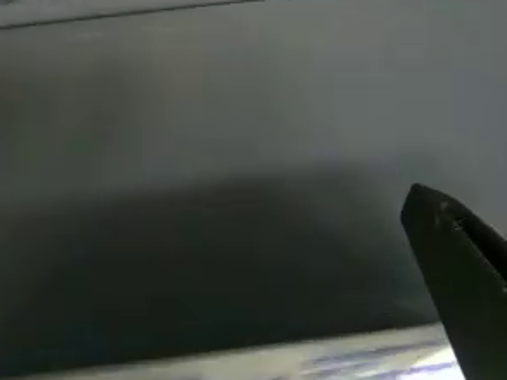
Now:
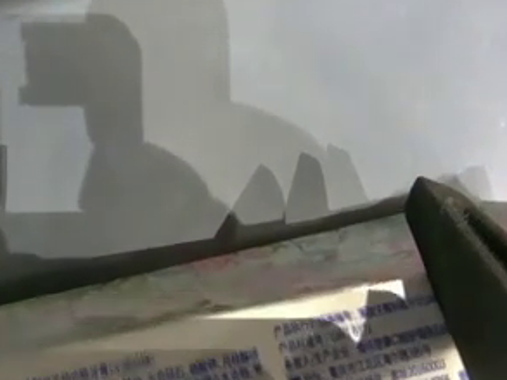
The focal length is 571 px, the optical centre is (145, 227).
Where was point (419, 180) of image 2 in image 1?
on the gripper
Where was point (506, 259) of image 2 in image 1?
on the gripper
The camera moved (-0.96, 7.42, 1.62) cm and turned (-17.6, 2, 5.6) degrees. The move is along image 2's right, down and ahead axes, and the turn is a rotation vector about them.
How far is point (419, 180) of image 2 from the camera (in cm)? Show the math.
In image 1: it moves with the camera, so can't triangulate
Depth ≈ 12.1 cm
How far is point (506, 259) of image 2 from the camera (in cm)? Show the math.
In image 1: it moves with the camera, so can't triangulate
Depth ≈ 9.8 cm
